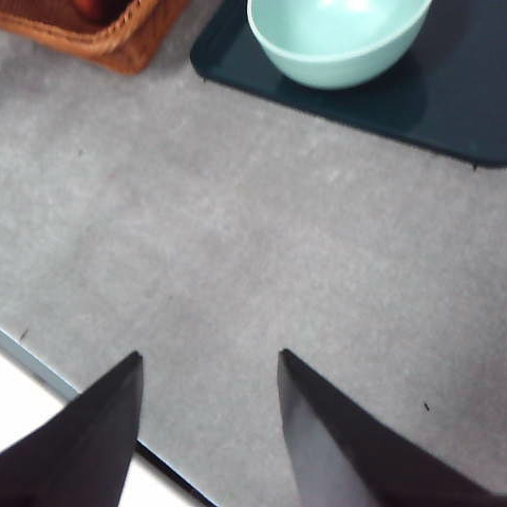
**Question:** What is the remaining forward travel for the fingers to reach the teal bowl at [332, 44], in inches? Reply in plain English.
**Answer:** The forward distance from the fingertips along the tool axis to the teal bowl at [332, 44] is 11.6 in.

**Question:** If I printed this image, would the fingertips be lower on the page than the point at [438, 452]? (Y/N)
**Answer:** N.

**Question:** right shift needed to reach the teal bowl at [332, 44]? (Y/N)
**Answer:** Y.

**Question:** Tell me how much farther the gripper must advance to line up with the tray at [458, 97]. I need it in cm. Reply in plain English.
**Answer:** Moving straight along its axis, the tool tip reaches the level of the tray at [458, 97] after 22.8 cm.

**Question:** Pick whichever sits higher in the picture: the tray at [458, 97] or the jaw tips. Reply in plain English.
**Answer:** The tray at [458, 97] is higher in the picture.

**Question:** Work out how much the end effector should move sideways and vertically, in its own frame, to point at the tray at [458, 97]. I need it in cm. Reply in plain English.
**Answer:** The in-plane displacement from the gripper axis to the tray at [458, 97] amounts to 16.6 cm right and 5.3 cm up.

